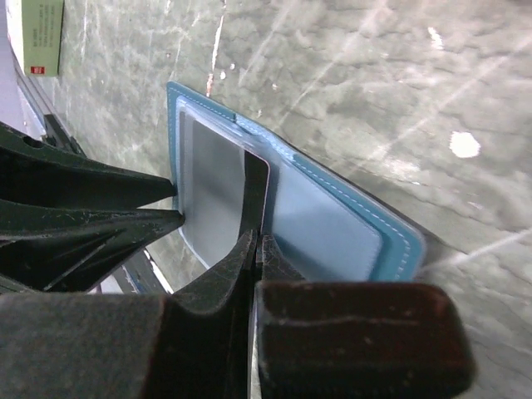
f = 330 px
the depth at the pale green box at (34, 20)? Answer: 0.301 meters
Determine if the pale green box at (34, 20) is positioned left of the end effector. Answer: yes
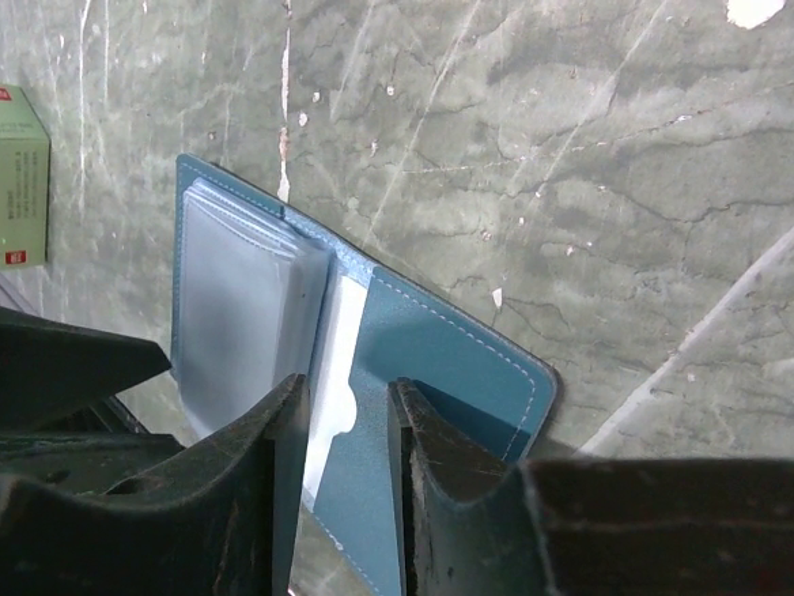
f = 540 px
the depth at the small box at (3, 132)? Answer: 0.311 meters
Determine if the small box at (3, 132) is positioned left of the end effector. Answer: yes
